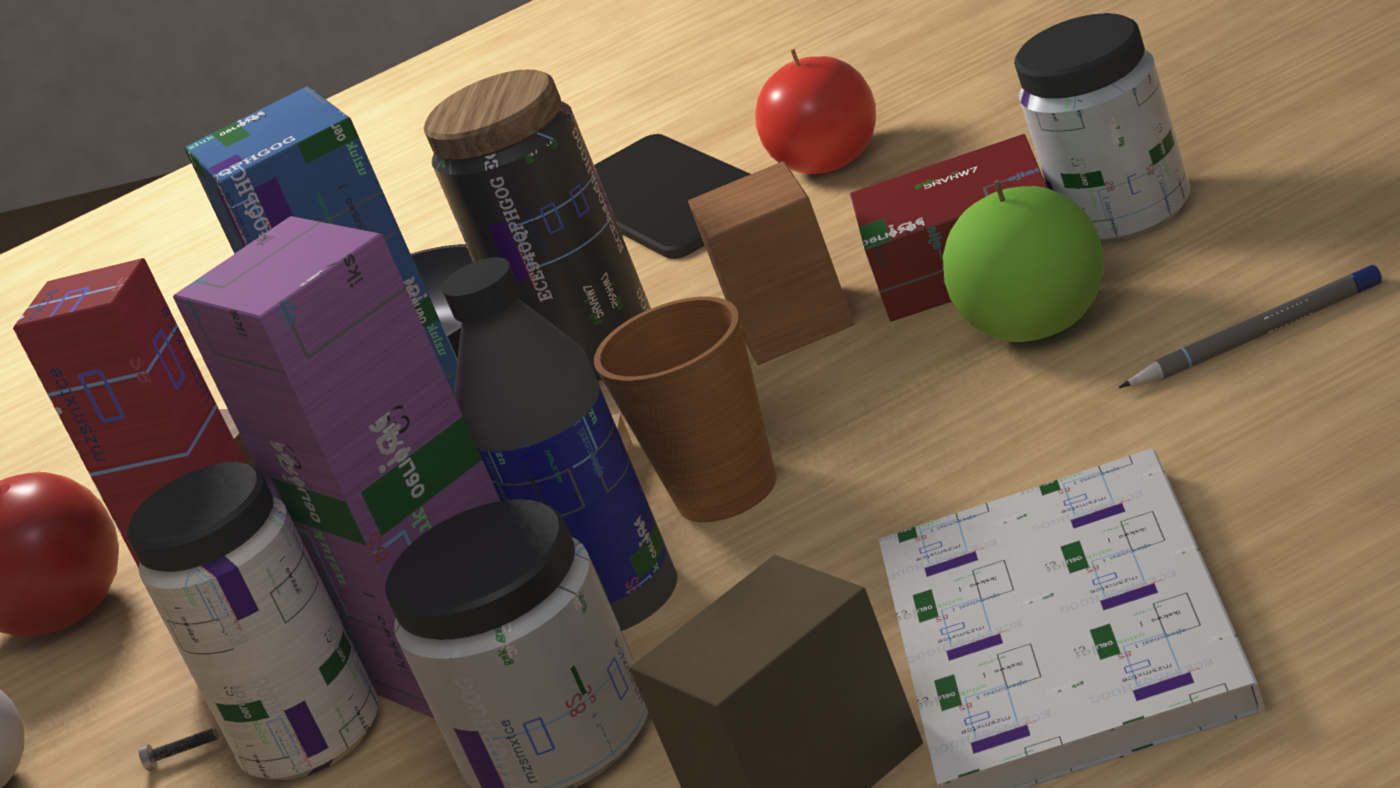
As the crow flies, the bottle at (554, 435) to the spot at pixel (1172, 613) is 26.9 cm.
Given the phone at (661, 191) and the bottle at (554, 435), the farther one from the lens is the phone.
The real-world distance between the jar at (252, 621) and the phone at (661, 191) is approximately 50.0 cm.
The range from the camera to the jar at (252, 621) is 114.4 cm.
